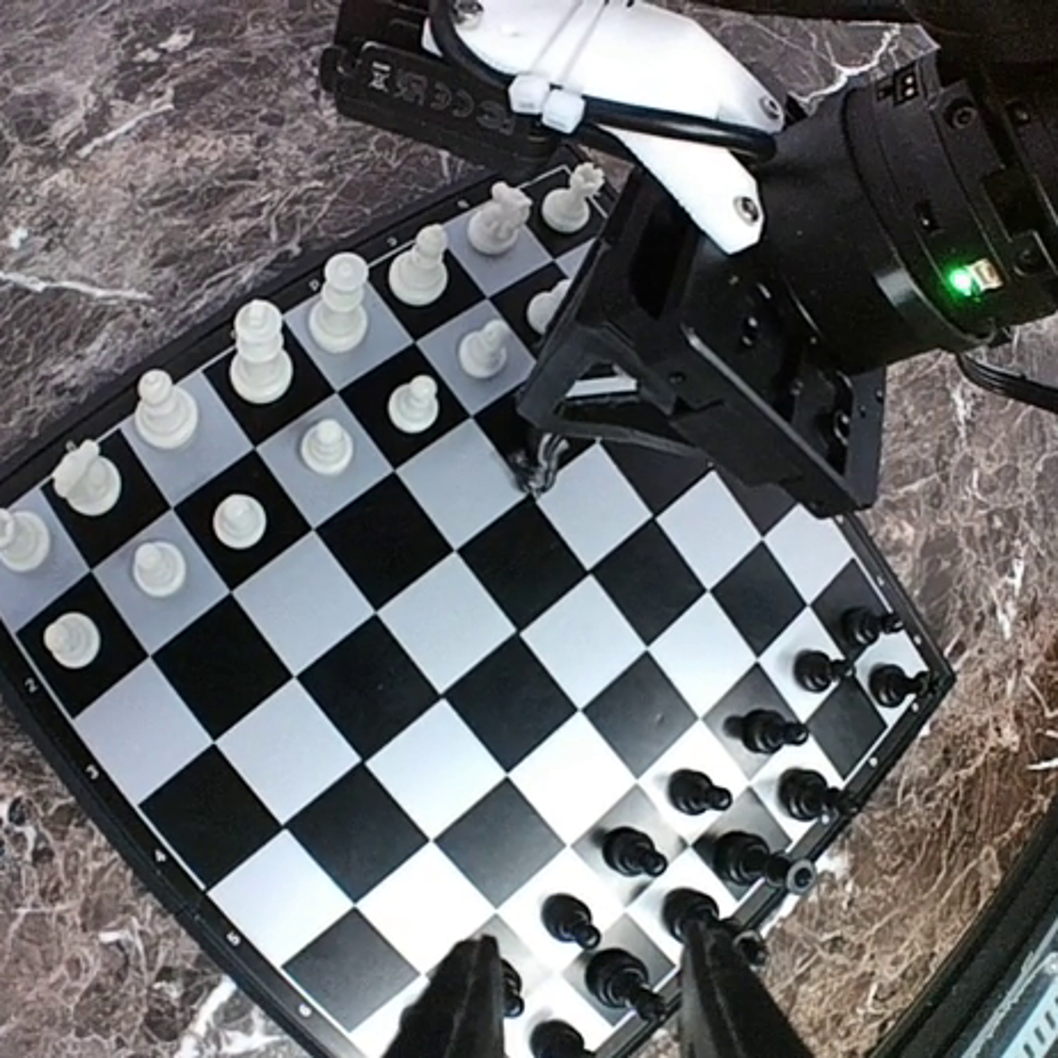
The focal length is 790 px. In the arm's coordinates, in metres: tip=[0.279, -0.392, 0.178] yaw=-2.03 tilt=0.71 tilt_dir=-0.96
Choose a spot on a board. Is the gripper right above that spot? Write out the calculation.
Board: pixel (376, 738)
Spot straight below the gripper: (407, 819)
Gap right in the image ≈ -0.009 m
Gap up in the image ≈ 0.025 m
Image right, in the arm's axes = (cos(yaw), sin(yaw)) = (cos(-2.03), sin(-2.03)) = (-0.443, -0.896)
Image up, in the arm's axes = (-sin(yaw), cos(yaw)) = (0.896, -0.443)
Move = gap right * image right + gap up * image up = -0.009 * (-0.443, -0.896) + 0.025 * (0.896, -0.443) = (0.026, -0.003) m
Goal = tip + move = (0.279, -0.392) + (0.026, -0.003) = (0.305, -0.395) m
Distance to move = sqrt(0.026^2 + (-0.003)^2) = 0.026 m
Lined up (within 0.02 m)? 0.026 >= 0.02, so no
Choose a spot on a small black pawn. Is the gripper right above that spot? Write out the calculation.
Small black pawn: pixel (743, 857)
Spot straight below the gripper: (407, 819)
Gap right in the image ≈ 0.117 m
Gap up in the image ≈ -0.022 m
Image right, in the arm's axes = (cos(yaw), sin(yaw)) = (cos(-2.03), sin(-2.03)) = (-0.443, -0.896)
Image up, in the arm's axes = (-sin(yaw), cos(yaw)) = (0.896, -0.443)
Move = gap right * image right + gap up * image up = 0.117 * (-0.443, -0.896) + (-0.022) * (0.896, -0.443) = (-0.072, -0.095) m
Goal = tip + move = (0.279, -0.392) + (-0.072, -0.095) = (0.207, -0.487) m
Distance to move = sqrt((-0.072)^2 + (-0.095)^2) = 0.119 m
Lined up (within 0.02 m)? 0.119 >= 0.02, so no
